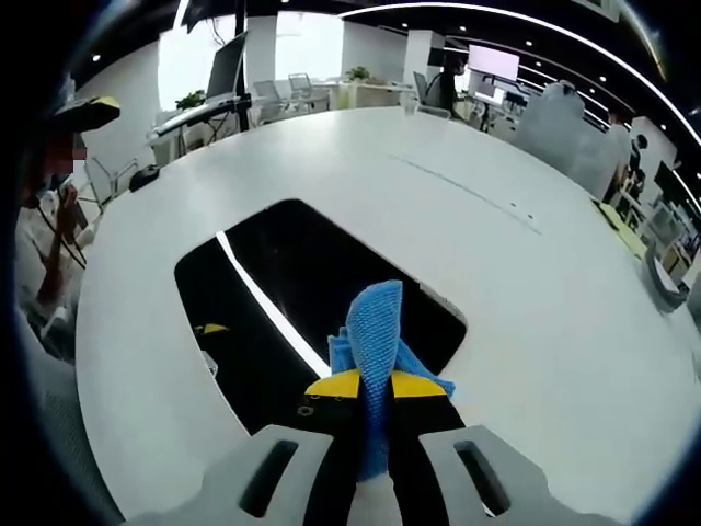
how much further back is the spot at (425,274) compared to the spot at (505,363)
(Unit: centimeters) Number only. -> 5.5
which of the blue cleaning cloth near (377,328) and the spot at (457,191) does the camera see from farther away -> spot at (457,191)
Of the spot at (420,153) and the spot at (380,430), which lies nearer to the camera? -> spot at (380,430)
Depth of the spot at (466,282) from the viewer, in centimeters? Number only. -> 18.8
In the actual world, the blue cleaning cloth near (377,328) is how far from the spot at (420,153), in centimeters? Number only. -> 39.4
